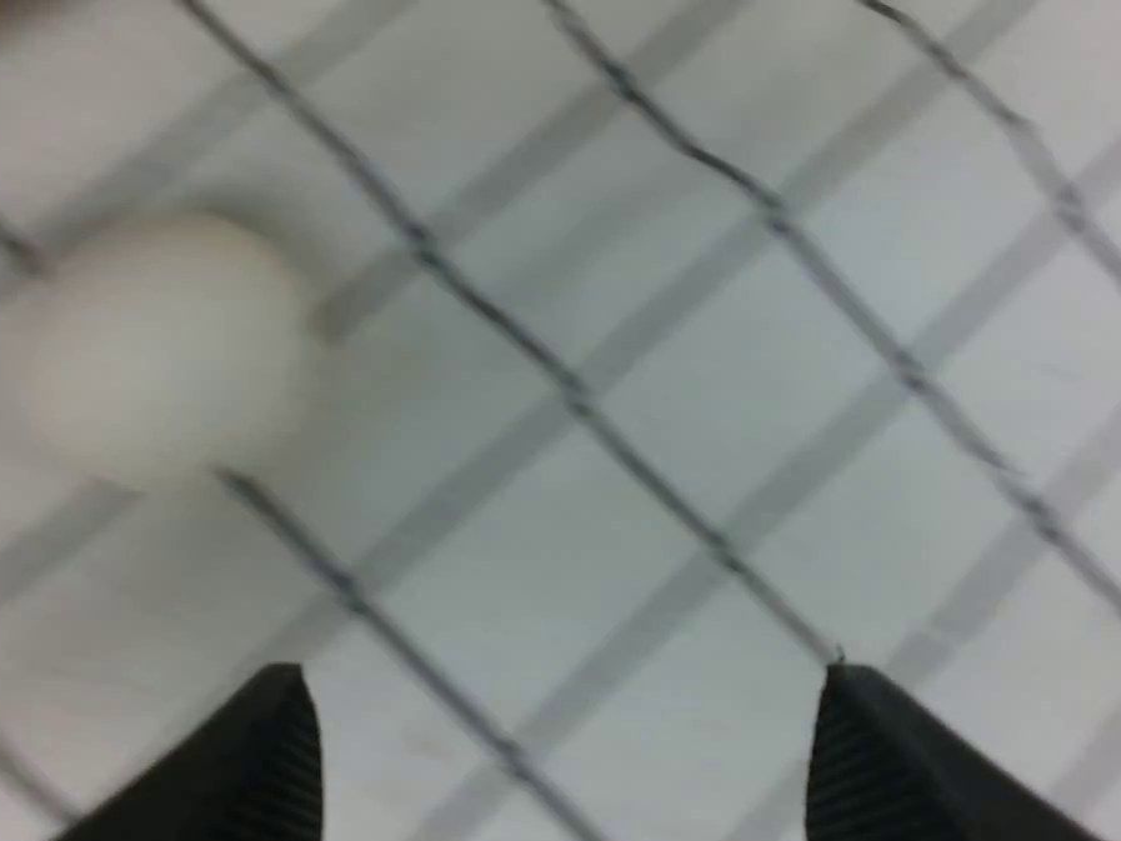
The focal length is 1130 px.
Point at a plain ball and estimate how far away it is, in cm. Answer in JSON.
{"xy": [171, 348], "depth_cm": 14.7}
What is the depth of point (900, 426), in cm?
20.1
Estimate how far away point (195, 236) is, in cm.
16.4
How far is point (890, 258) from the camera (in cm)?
20.7
